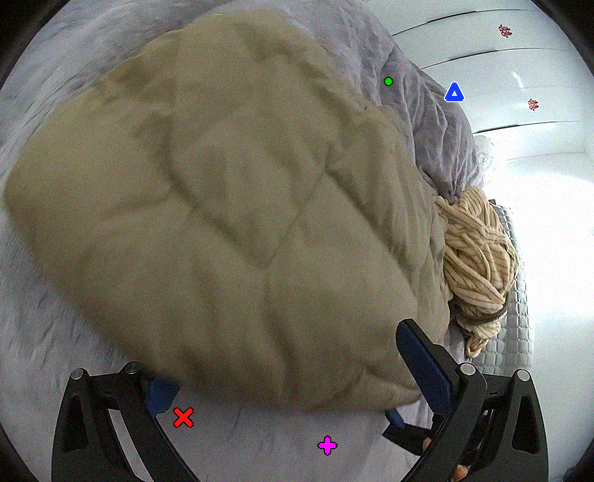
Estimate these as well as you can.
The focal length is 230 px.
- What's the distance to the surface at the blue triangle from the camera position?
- around 124.3 cm
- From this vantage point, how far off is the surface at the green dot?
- around 36.7 cm
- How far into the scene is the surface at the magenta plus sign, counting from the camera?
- around 14.5 cm
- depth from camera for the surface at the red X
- around 8.1 cm
